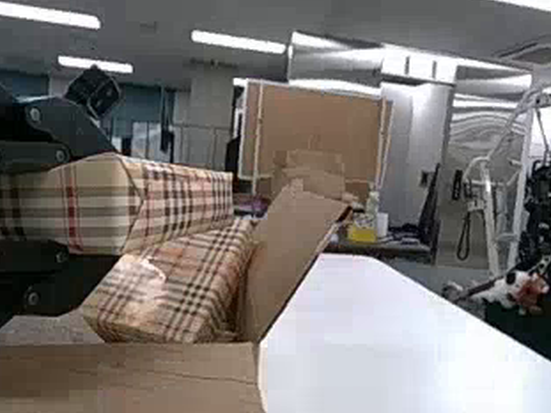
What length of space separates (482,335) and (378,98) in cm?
356.1

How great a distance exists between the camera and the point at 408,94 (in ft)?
16.450

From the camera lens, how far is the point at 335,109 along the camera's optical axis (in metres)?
3.658

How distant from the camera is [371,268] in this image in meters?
0.761

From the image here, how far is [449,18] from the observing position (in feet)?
13.074

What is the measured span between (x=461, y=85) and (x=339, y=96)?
1.972 meters

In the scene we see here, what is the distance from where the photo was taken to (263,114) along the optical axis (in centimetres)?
356.8

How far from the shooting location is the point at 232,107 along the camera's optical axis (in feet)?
20.972

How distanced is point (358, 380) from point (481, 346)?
0.564 feet

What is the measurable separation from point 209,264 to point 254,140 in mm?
3392

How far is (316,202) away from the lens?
0.987ft

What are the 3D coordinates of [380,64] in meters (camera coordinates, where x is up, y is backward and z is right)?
(1.689, -4.538, 1.244)

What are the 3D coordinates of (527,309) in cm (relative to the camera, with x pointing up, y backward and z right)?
(-28.5, -105.0, 69.7)

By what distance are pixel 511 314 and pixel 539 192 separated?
6.020 ft

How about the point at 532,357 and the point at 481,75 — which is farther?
the point at 481,75

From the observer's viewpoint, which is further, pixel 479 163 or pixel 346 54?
pixel 346 54

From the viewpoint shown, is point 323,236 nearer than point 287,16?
Yes

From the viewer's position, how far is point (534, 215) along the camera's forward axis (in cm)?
255.3

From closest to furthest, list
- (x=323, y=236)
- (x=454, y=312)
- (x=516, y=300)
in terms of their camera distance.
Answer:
(x=323, y=236) < (x=454, y=312) < (x=516, y=300)

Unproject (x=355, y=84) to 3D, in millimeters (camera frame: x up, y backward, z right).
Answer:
(1465, -4575, 954)

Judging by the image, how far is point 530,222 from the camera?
101.28 inches

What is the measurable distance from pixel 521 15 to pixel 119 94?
455.4 cm

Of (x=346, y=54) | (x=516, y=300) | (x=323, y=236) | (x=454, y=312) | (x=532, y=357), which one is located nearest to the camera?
(x=323, y=236)
